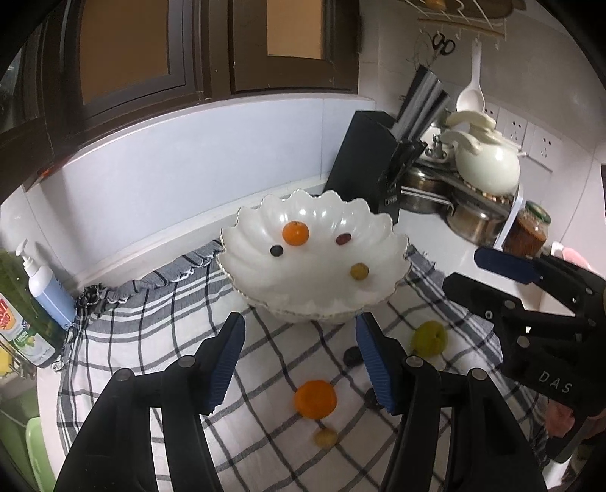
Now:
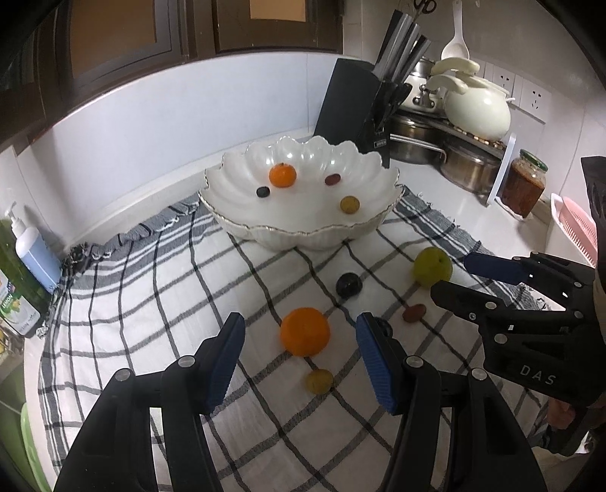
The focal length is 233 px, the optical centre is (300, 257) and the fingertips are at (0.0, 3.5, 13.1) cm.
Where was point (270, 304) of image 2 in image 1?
[285, 371]
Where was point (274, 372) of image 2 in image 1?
[288, 429]
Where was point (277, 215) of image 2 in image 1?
[291, 279]
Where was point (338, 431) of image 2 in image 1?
[339, 475]
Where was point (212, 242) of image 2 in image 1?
[229, 302]
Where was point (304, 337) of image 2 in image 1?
[314, 406]
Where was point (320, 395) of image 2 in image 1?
[326, 448]
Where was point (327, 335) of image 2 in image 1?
[334, 402]
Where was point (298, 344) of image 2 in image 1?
[309, 411]
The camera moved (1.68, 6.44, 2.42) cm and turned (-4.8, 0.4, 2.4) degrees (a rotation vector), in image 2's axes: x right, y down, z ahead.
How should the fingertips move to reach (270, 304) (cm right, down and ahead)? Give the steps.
In image 1: (285, 371)
Lens distortion: too large to triangulate
Estimated depth ~ 24.1 cm
Right of the camera = (x - centre x) * depth / focal length = (270 - 300) * 24.1 / 233 = -3.1 cm
Down from the camera = (y - centre y) * depth / focal length = (304 - 257) * 24.1 / 233 = 4.9 cm
Offset = (right, down, depth) - fingertips = (-3.1, 4.9, 24.1) - (0.0, 3.5, 13.1) = (-3.1, 1.4, 11.0) cm
If I closed now, would that point be between the fingertips? no
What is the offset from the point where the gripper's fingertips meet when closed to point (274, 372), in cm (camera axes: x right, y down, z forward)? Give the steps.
In image 1: (288, 429)
Lens distortion: too large to triangulate
Estimated depth ~ 19.1 cm
Right of the camera ~ -2.3 cm
Down from the camera ~ 10.4 cm
Offset = (right, down, depth) - fingertips = (-2.3, 10.4, 19.1) - (0.0, 3.5, 13.1) = (-2.3, 6.9, 6.0) cm
If I closed now, would that point be between the fingertips? no
